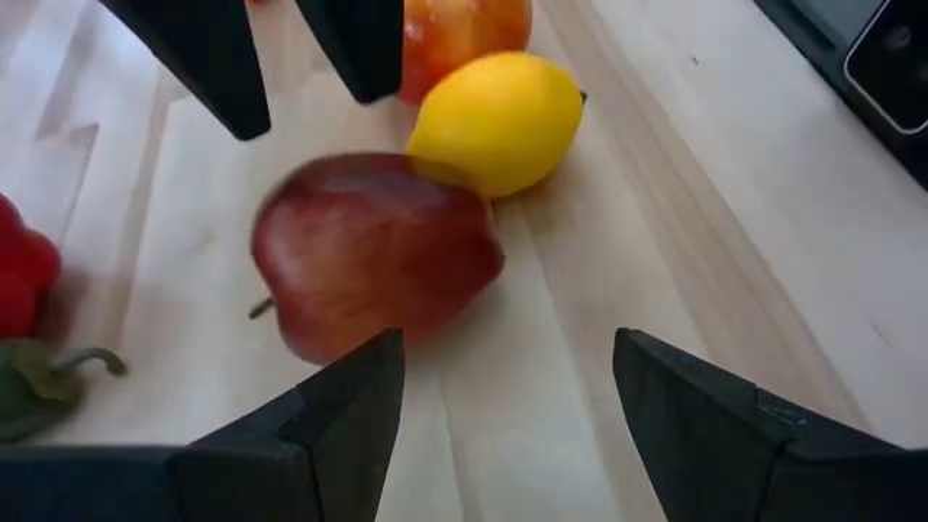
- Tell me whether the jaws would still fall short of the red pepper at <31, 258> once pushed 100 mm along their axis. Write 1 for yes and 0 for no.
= 0
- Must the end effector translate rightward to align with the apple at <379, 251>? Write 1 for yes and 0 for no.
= 0
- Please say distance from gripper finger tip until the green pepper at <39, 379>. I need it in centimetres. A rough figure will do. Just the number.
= 18
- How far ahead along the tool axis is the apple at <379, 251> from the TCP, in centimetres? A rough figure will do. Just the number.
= 3
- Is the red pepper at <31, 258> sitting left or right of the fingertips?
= left
